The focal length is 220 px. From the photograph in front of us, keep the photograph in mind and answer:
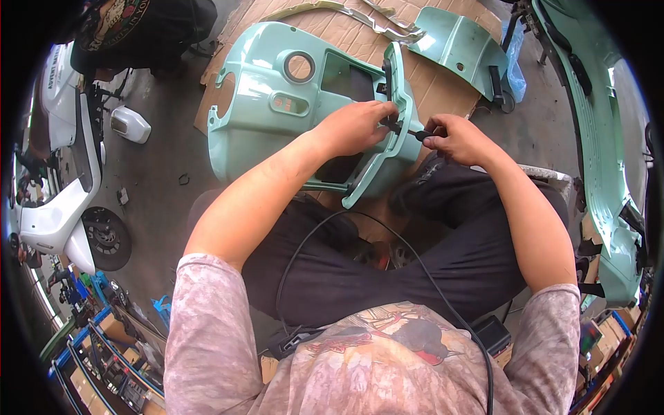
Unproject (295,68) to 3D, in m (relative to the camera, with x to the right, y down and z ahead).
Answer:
(-0.133, -0.488, 0.592)

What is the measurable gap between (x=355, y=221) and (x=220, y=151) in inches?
18.74

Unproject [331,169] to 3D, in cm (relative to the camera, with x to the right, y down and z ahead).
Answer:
(-0.9, -12.3, 59.4)

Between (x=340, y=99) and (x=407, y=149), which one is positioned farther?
(x=407, y=149)

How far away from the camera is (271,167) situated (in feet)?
0.869

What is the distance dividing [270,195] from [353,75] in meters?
0.445

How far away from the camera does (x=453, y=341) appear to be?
20.5 cm

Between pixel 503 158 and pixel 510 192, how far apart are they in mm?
50

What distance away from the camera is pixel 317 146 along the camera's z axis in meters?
0.284

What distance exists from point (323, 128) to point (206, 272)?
0.245 metres

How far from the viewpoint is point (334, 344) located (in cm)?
22.8

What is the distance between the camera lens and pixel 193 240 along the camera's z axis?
212mm

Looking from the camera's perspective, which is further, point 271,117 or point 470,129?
point 271,117

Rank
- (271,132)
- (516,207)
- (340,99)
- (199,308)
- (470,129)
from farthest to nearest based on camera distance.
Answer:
(340,99) > (271,132) > (470,129) > (516,207) > (199,308)

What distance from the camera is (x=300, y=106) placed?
393mm

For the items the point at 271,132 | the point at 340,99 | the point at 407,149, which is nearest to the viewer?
the point at 271,132

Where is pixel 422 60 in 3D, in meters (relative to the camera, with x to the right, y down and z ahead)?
(0.278, -0.491, 0.511)

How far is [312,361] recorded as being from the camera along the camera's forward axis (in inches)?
8.15

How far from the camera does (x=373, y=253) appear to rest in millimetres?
692

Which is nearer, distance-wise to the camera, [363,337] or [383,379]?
[383,379]

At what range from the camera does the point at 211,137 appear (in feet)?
1.139

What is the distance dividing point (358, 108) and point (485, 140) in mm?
201

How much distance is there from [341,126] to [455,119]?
18.2 cm
